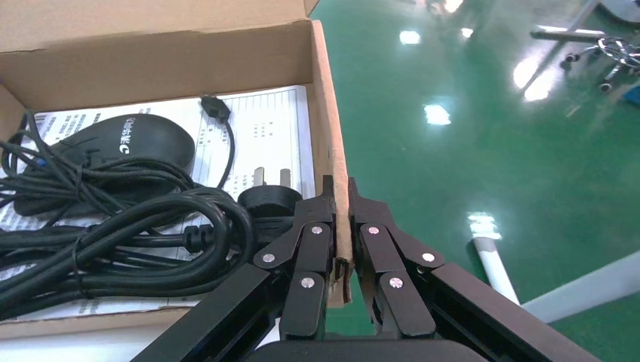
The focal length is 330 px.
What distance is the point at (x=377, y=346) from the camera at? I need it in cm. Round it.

Around 7 cm.

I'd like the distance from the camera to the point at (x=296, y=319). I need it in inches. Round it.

Around 3 in.

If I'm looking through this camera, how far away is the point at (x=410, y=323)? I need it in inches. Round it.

Around 3 in.

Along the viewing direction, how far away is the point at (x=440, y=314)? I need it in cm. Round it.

Around 10 cm.

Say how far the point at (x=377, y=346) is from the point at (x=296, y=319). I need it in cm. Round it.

Around 2 cm.

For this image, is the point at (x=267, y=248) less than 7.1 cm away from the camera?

No.

